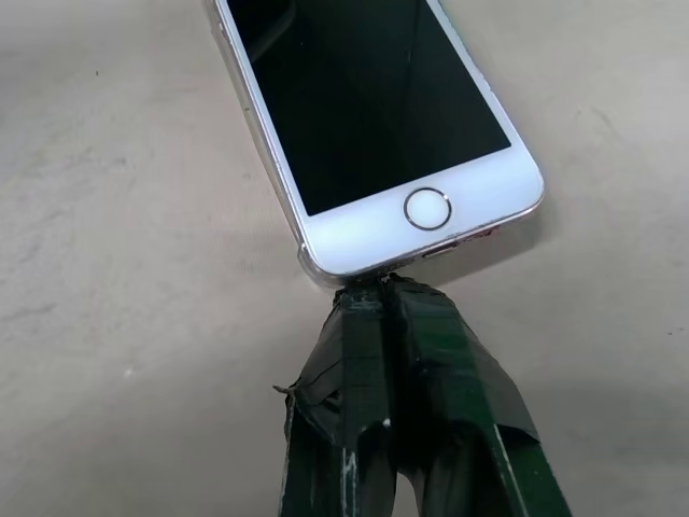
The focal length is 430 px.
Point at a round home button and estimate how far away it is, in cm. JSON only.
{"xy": [426, 205], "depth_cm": 9.7}
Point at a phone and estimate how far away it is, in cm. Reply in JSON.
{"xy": [395, 156], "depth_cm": 10.2}
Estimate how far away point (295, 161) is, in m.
0.102
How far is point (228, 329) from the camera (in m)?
0.098
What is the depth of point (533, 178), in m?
0.100
